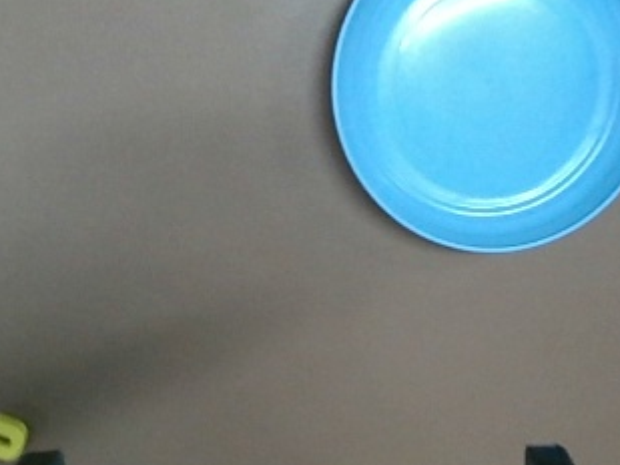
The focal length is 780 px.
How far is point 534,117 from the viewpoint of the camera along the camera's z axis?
45.9 cm

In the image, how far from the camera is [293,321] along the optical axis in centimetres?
48.4

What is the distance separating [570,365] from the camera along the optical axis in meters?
0.505

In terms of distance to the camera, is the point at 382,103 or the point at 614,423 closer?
the point at 382,103

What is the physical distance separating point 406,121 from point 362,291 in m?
0.109

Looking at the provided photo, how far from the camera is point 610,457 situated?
0.523 meters

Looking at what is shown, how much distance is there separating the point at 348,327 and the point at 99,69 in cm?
21.4

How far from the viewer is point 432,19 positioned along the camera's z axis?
1.449 ft

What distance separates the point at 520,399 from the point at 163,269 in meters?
0.244

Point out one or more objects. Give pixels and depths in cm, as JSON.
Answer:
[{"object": "blue plate", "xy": [498, 79], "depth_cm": 45.2}]

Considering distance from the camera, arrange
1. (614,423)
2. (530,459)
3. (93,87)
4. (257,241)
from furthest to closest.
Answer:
(614,423) → (257,241) → (93,87) → (530,459)

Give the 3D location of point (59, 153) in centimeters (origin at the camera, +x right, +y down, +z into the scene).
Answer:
(-14.3, -4.6, 45.0)

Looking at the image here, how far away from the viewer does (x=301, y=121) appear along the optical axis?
45.4cm

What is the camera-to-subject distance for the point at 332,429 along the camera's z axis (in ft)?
1.651

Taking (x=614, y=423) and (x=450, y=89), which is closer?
(x=450, y=89)

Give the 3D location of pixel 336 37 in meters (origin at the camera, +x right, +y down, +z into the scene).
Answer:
(0.015, -0.114, 0.444)

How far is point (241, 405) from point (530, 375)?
18.6 cm

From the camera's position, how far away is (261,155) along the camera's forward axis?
0.458 metres
